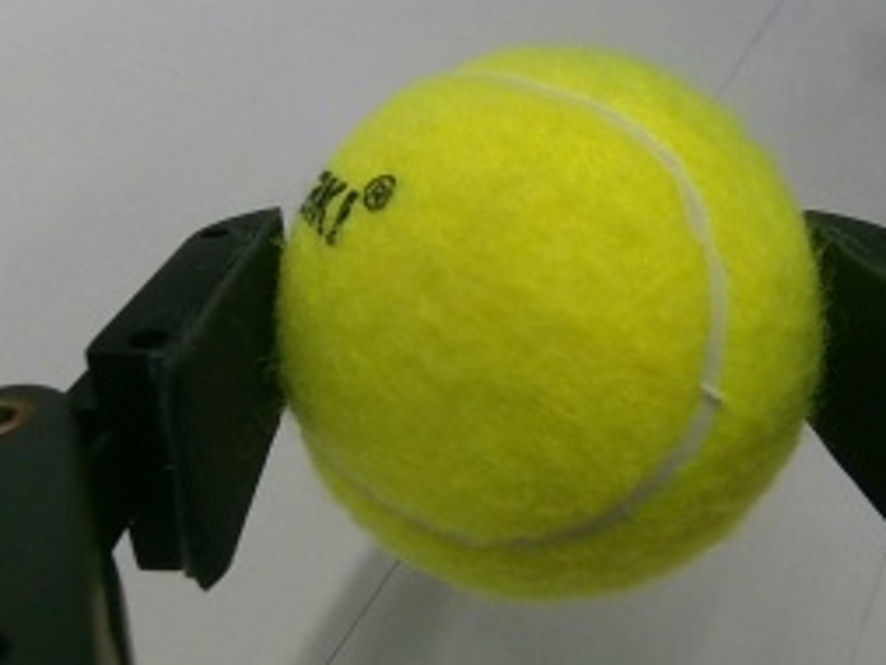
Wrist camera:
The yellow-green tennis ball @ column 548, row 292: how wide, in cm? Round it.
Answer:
5 centimeters
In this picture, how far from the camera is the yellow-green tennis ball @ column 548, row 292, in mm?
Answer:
62 millimeters
